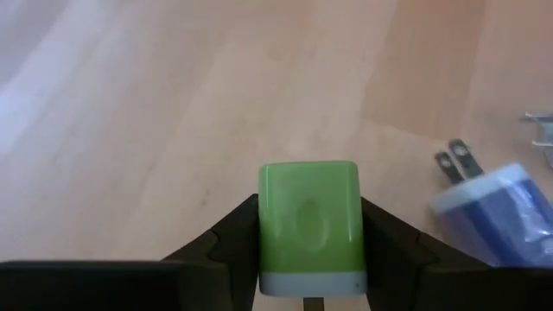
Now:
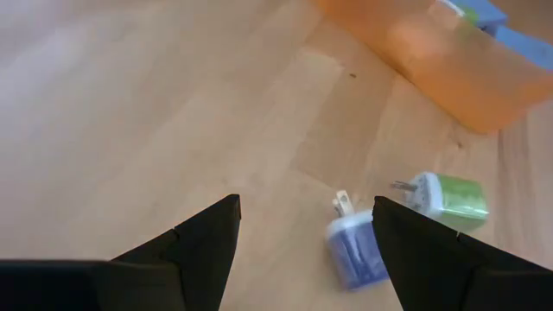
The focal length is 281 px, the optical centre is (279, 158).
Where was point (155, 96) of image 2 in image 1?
[174, 57]
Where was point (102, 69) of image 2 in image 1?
[110, 39]
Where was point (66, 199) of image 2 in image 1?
[109, 201]
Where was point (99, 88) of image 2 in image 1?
[113, 64]
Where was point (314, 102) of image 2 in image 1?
[376, 14]
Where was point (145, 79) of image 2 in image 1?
[158, 39]
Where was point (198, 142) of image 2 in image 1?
[234, 106]
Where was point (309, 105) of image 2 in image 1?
[370, 21]
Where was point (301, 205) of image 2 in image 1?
[381, 165]
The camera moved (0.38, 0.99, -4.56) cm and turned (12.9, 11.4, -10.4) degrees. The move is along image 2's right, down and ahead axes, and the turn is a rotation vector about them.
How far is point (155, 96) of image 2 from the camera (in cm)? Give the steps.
In image 1: (174, 57)
Lens distortion: small
Corrected for the turn = (174, 57) rotated by (-12.9, -11.4, 10.4) degrees = (129, 96)
Disparity in x = 129 − 155 = -26 px
Pixels from centre = 129 − 279 = -150 px
Depth = (focal length × move right − pixels from centre × move ahead) / disparity = (281 × 0.38 − (-150) × (-4.56)) / (-26) = (106.78 − 684) / (-26) = -577.22 / (-26) = 22.2 cm
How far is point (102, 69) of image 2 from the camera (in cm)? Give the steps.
In image 1: (110, 39)
Lens distortion: small
Corrected for the turn = (110, 39) rotated by (-12.9, -11.4, 10.4) degrees = (64, 62)
Disparity in x = 64 − 102 = -38 px
Pixels from centre = 64 − 279 = -215 px
Depth = (focal length × move right − pixels from centre × move ahead) / disparity = (281 × 0.38 − (-215) × (-4.56)) / (-38) = (106.78 − 980.4) / (-38) = -873.62 / (-38) = 23.0 cm
